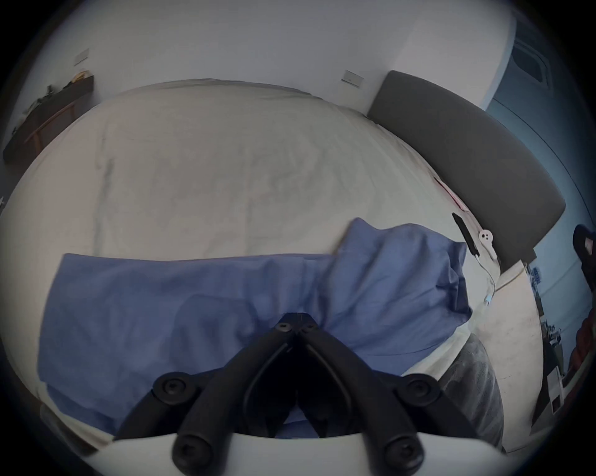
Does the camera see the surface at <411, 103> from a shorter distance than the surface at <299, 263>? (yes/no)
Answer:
No
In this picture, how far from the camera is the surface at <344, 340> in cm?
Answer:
12.2 cm
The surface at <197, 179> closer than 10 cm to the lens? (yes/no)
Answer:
No
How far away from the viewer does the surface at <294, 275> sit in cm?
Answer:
13.8 cm
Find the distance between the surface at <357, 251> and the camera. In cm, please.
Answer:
17.8 cm
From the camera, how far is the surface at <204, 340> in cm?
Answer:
9.4 cm
